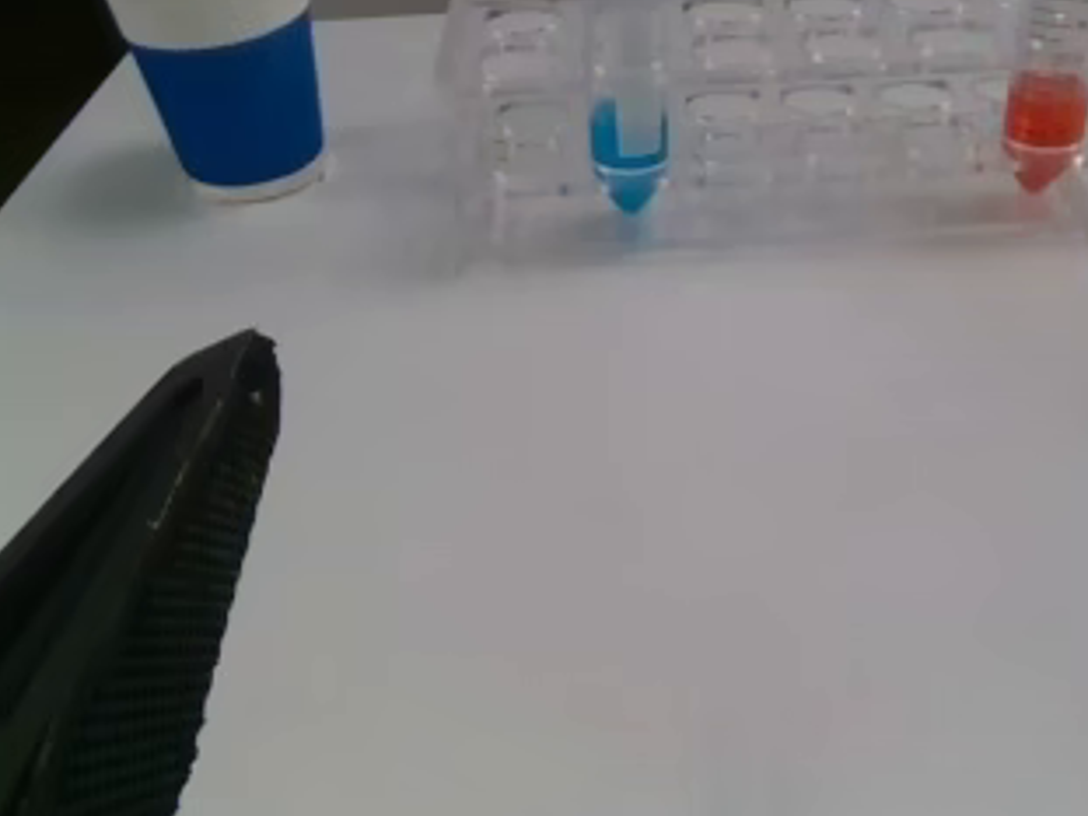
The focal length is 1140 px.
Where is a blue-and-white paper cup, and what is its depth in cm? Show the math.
Position in the image: (222, 75)
Opposite edges: (142, 67), (313, 52)
Apparent size = sqrt((313 - 142)^2 + (67 - 52)^2) = 172 px
Real size ≈ 6.3 cm
Distance = focal length * real size / apparent size = 1140 * 6.3 / 172 = 41.8 cm
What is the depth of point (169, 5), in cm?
39.9
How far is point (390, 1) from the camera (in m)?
1.287
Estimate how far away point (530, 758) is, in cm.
25.8
